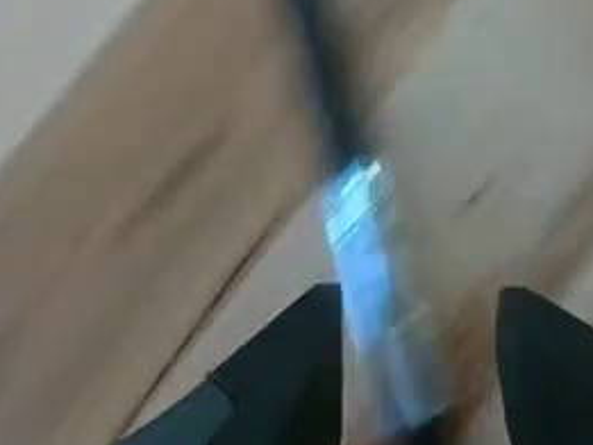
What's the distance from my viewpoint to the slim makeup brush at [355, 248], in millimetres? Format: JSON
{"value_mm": 120}
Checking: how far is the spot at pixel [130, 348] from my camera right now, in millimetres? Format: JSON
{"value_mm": 121}
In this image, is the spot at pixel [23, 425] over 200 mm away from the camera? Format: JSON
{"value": false}
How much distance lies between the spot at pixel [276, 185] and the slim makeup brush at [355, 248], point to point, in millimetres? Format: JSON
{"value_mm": 17}
